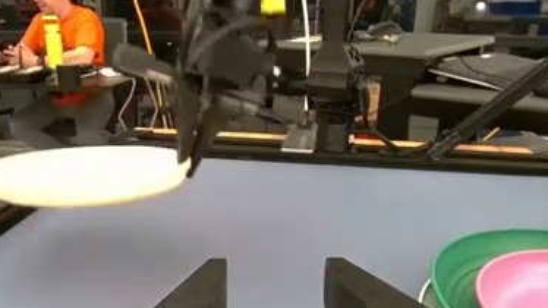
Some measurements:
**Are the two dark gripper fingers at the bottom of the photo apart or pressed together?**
They are apart, with a clear gap between them.

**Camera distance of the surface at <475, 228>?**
556 millimeters

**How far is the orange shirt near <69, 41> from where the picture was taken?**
2345 millimeters

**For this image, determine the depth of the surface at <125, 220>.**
534 millimeters

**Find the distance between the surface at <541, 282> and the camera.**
397 millimeters

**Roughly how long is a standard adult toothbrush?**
about 19 centimetres

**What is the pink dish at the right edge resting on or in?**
the green dish

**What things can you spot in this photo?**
colourful dishes, a robot arm, tables, a seated person, gripper fingers

